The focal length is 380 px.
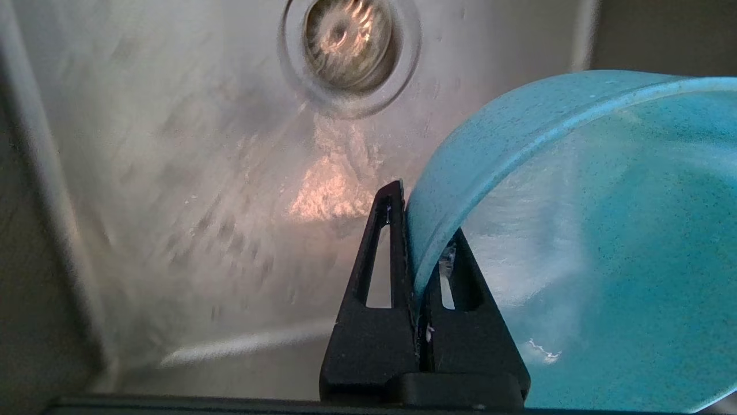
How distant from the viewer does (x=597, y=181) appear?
16.1 cm

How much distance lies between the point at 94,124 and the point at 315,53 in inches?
6.69

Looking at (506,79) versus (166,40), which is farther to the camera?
(506,79)

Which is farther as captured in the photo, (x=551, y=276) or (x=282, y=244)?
(x=282, y=244)

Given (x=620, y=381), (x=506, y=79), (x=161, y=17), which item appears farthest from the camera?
(x=506, y=79)

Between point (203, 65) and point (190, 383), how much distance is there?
0.27m

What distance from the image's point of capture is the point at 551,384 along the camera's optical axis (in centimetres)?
17.5

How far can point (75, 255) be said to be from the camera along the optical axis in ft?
0.95

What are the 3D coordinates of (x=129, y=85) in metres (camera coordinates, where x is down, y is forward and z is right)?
(-0.089, 0.264, -0.169)

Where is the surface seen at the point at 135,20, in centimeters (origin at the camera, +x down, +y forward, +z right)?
(-12.9, 25.3, -15.8)

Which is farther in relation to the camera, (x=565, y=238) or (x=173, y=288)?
(x=173, y=288)

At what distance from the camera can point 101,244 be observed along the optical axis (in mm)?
293

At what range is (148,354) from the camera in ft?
1.08

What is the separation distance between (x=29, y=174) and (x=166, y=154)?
86 mm

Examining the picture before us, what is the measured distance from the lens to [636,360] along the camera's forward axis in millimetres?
168

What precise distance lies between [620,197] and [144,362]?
37.5 centimetres

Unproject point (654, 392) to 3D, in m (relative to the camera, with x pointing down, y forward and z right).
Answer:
(0.078, 0.160, 0.123)

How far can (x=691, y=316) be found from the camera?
0.527 feet

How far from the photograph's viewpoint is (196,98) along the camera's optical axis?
282mm

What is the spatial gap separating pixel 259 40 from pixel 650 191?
269 millimetres

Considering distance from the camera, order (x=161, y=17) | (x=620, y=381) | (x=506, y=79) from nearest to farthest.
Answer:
(x=620, y=381), (x=161, y=17), (x=506, y=79)

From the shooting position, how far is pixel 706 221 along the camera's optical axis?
154mm

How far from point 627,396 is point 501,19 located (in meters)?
0.31
